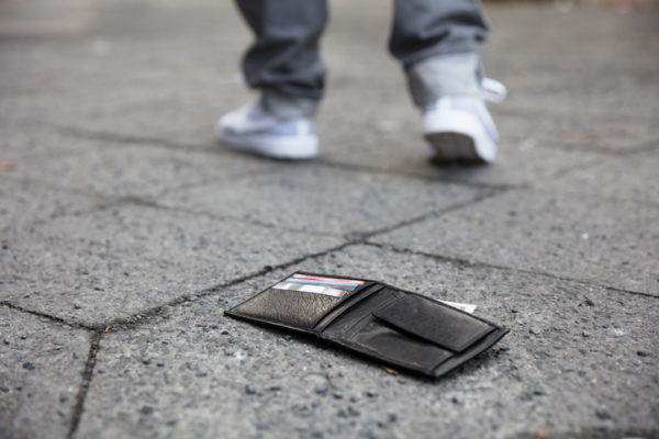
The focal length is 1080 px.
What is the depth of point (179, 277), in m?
0.94
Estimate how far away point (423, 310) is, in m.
0.82
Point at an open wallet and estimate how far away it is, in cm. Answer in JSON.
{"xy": [372, 321], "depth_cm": 82.2}
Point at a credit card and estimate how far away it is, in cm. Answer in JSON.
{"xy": [311, 289], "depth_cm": 86.4}
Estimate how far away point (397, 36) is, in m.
1.22
